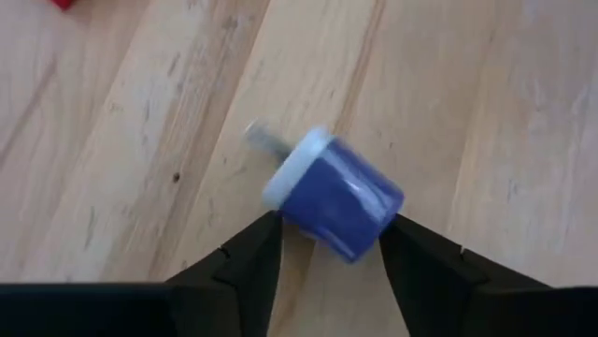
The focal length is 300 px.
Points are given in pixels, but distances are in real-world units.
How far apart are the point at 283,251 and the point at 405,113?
7.3 centimetres

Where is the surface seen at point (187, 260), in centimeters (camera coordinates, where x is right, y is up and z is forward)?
(-4.1, -3.3, 10.9)

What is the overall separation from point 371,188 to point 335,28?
0.075 m

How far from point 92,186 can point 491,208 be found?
153mm

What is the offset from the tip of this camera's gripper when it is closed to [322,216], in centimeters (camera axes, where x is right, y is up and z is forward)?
(-0.4, 0.5, -2.3)

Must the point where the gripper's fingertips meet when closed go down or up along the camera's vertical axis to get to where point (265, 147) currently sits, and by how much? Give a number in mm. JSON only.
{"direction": "up", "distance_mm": 27}

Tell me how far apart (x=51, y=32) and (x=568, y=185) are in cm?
21.7

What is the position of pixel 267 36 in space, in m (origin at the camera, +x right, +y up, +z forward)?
(-0.013, 0.055, 0.124)

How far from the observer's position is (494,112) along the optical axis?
0.405 ft

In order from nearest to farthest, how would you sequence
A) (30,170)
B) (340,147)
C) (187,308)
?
(187,308) < (340,147) < (30,170)

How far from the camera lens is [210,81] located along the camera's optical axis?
4.71 inches

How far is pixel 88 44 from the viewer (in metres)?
0.120

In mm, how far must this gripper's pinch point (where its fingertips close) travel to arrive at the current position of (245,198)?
32

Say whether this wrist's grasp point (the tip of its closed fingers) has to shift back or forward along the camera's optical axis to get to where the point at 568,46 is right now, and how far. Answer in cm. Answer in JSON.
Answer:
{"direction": "forward", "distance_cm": 2.1}

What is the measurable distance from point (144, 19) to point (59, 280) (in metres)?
0.104

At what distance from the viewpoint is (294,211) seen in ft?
0.288

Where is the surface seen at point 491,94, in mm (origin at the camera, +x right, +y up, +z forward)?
(80, 32, 125)

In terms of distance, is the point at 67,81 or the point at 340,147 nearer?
the point at 340,147

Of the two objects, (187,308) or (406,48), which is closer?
(187,308)

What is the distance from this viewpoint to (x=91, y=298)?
3.4 centimetres

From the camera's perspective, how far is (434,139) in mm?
120

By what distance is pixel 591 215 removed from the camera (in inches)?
4.67

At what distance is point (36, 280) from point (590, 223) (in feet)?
0.686

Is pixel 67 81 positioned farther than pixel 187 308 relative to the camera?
Yes

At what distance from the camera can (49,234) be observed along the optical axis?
0.108 meters

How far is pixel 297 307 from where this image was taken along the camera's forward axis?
108 millimetres

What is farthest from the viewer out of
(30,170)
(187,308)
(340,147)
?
(30,170)
